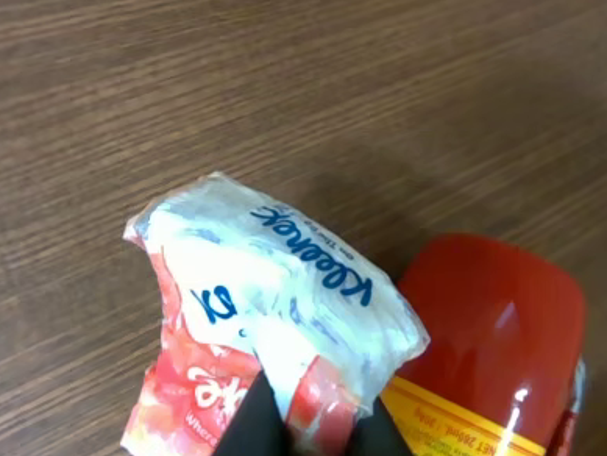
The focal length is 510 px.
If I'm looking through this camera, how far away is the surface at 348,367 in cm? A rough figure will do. 7
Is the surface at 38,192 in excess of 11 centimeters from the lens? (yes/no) yes
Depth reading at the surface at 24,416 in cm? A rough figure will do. 16
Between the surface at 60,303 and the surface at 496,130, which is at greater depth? surface at 496,130
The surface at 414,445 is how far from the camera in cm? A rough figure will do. 14
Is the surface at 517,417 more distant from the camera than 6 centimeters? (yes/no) yes
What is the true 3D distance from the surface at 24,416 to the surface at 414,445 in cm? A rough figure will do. 12
